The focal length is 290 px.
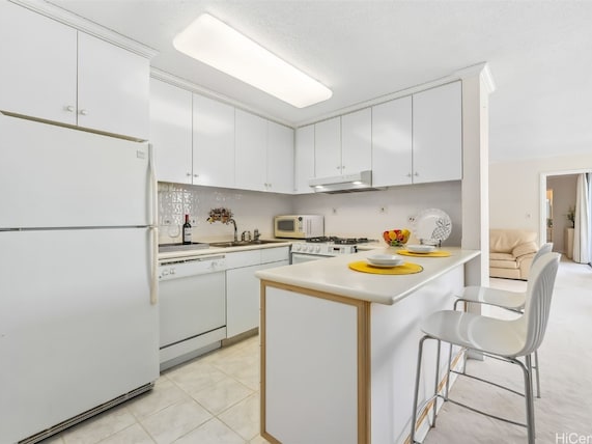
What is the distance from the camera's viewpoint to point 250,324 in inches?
109

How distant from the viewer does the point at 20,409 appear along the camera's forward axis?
146 cm

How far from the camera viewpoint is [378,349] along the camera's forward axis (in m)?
1.16

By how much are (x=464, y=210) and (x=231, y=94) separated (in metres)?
2.37

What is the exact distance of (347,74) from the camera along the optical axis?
2329 mm

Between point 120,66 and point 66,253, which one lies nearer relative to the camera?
point 66,253

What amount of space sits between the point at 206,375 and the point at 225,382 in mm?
193

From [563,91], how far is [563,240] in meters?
7.39

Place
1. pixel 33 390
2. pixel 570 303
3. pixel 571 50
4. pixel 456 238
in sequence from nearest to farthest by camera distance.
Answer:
pixel 33 390
pixel 571 50
pixel 456 238
pixel 570 303

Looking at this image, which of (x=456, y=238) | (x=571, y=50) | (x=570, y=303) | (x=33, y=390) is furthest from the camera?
(x=570, y=303)

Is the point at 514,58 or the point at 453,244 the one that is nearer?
the point at 514,58

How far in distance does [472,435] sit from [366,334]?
1091 millimetres

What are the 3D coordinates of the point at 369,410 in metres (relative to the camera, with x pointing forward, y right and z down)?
(1.07, 0.28, 0.71)

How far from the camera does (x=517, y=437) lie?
57.8 inches

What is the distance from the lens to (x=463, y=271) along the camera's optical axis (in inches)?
90.6

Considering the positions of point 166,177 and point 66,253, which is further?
point 166,177

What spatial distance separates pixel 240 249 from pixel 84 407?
1438 mm

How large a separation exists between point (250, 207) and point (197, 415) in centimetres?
220

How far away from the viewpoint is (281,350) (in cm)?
133

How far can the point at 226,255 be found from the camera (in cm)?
256

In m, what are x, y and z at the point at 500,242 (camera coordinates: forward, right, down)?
(5.37, 3.96, 0.39)

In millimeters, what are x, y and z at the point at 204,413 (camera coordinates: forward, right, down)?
(1725, -536, 1132)

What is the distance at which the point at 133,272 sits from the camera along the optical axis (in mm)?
1833
